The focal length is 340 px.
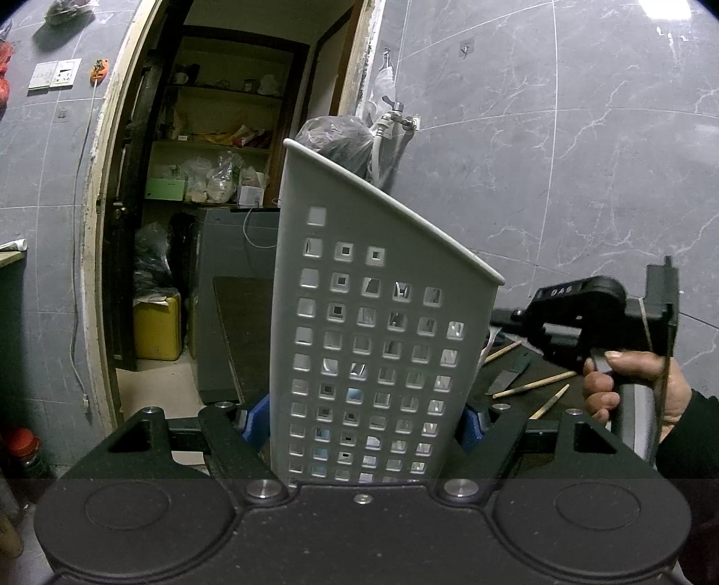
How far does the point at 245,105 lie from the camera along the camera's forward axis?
1.79 metres

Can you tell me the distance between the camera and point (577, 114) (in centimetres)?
42.8

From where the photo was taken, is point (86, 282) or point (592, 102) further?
point (86, 282)

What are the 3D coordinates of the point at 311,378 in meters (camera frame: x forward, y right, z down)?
(0.118, -0.019, 0.024)

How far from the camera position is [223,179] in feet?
6.22

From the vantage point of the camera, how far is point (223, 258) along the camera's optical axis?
1.22m

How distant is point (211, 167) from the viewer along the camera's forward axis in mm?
1852

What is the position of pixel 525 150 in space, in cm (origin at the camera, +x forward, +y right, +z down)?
(54.3, 31.3, -31.1)

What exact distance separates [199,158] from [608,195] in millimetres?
2136

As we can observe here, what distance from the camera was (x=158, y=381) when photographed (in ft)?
4.66

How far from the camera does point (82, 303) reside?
0.70m

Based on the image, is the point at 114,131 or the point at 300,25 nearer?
the point at 114,131

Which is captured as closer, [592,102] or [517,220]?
[592,102]

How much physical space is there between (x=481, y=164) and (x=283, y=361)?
0.68 m

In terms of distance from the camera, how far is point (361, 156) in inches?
32.01

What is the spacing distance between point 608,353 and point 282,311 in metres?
0.24

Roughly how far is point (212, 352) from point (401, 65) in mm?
1323
